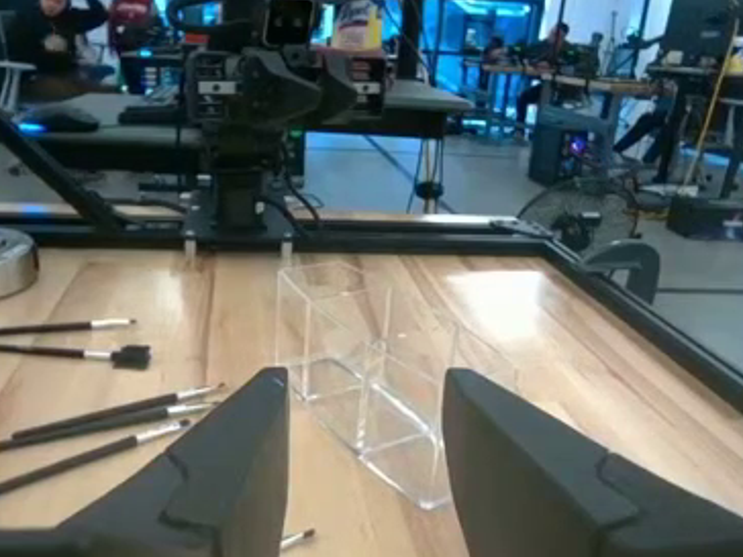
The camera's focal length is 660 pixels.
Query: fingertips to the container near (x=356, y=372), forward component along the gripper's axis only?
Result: 35.2 centimeters
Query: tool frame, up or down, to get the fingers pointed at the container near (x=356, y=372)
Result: down
